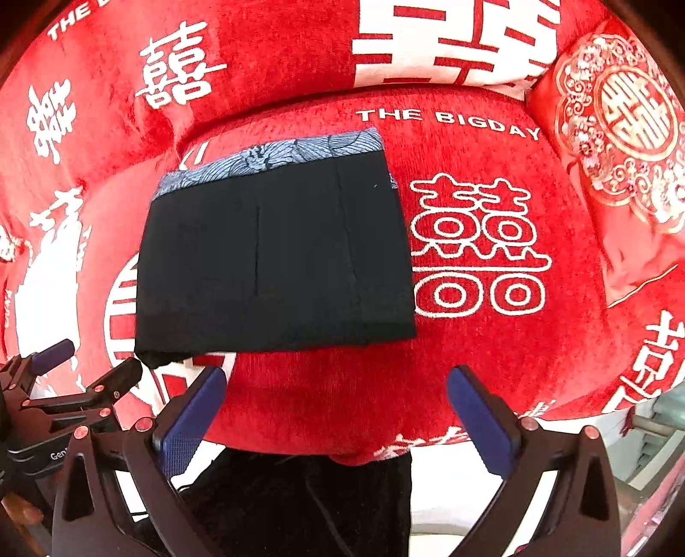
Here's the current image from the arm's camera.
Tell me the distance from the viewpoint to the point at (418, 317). 9.5 in.
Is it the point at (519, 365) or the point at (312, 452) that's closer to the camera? The point at (519, 365).
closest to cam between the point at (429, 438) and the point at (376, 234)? The point at (376, 234).
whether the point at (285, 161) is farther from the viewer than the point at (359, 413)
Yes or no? No.
